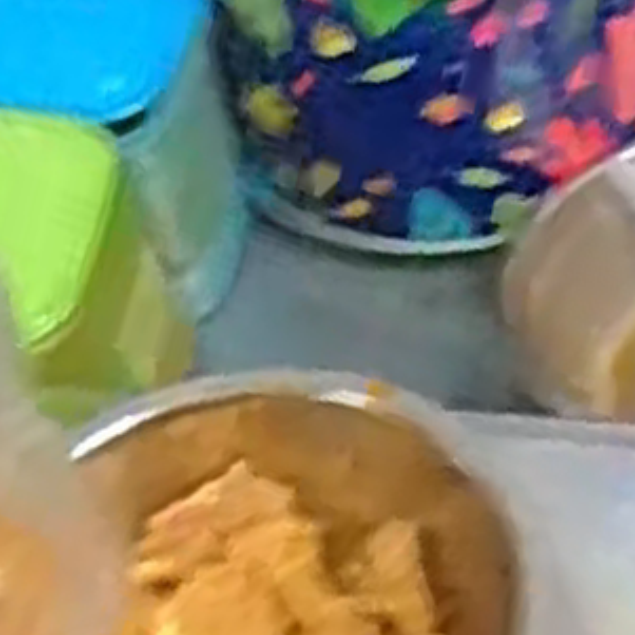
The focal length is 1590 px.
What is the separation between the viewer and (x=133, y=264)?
2.143ft

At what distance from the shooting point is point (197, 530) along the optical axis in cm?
50.8

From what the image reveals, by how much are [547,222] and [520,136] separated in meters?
0.041

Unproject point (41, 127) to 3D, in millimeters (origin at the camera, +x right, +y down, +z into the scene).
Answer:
(-100, -69, 592)

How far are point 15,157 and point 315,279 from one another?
249mm

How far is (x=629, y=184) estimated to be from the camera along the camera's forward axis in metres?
0.717

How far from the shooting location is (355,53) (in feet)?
2.212

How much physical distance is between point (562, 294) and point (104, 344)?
0.203 m

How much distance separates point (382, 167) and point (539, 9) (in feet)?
0.354

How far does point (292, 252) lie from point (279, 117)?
9.6cm

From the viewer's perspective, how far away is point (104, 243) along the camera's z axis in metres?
0.621

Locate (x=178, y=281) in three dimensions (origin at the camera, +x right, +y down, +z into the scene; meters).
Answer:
(-0.063, -0.016, 0.735)

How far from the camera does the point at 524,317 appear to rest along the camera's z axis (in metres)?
0.690

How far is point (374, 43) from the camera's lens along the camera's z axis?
66.5 centimetres

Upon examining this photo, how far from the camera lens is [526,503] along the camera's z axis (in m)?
0.521

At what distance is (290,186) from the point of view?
0.757m

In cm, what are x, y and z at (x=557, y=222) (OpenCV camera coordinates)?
(10.7, -4.2, 70.2)
